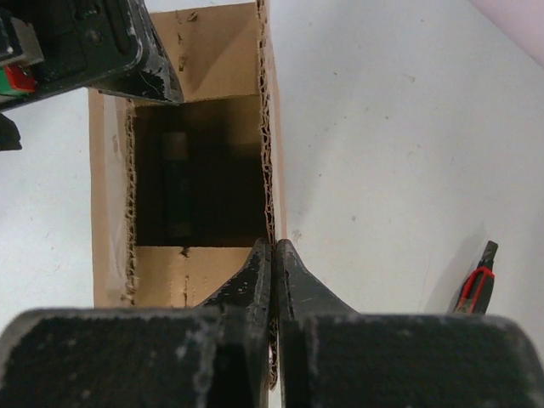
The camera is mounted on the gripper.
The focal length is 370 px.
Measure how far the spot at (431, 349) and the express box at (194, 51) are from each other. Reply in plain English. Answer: The 3D distance between the spot at (431, 349) and the express box at (194, 51) comes to 19.1 cm.
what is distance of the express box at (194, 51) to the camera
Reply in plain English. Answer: The camera is separated from the express box at (194, 51) by 19.0 cm.
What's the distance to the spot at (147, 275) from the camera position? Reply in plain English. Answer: The spot at (147, 275) is at a depth of 20.1 cm.
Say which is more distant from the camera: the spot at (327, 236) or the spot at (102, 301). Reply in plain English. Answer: Between the spot at (327, 236) and the spot at (102, 301), the more distant from the lens is the spot at (327, 236).
